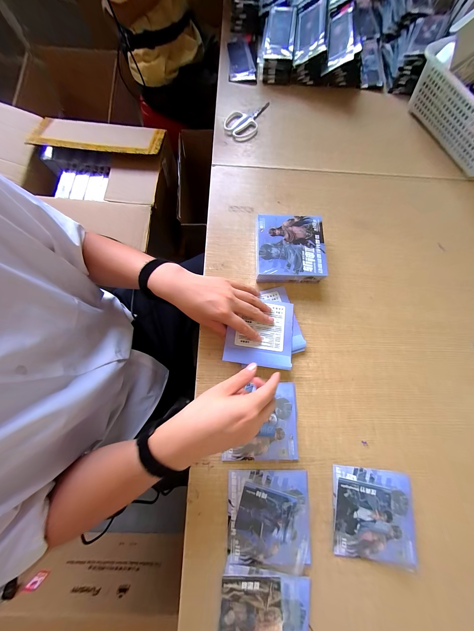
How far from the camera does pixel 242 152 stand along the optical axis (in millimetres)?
520

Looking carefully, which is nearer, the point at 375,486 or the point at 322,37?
the point at 375,486

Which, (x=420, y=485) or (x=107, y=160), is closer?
(x=420, y=485)

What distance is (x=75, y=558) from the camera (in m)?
0.772

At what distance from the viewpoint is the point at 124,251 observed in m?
0.383

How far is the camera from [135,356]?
0.468m

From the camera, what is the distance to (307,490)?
1.136 feet

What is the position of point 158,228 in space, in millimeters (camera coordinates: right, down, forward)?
(-282, -310, 721)

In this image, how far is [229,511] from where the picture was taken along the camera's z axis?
0.337m

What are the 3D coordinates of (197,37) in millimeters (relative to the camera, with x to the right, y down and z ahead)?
(-158, -1104, 800)

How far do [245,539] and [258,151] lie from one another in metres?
0.816

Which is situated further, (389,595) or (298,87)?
(298,87)

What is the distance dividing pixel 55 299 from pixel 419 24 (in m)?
1.075

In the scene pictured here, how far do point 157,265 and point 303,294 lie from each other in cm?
29.6

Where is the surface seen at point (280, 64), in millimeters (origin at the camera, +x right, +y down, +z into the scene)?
(117, -671, 537)

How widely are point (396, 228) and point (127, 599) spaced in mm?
1359

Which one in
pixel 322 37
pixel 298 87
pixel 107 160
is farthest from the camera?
pixel 107 160

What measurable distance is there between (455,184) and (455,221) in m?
0.111

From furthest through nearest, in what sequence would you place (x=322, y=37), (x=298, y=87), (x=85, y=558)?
(x=85, y=558)
(x=298, y=87)
(x=322, y=37)

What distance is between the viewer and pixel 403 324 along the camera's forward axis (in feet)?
1.419

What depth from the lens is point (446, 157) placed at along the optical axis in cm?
52.4

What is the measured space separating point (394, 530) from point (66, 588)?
41.56 inches

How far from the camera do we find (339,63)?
1.656ft
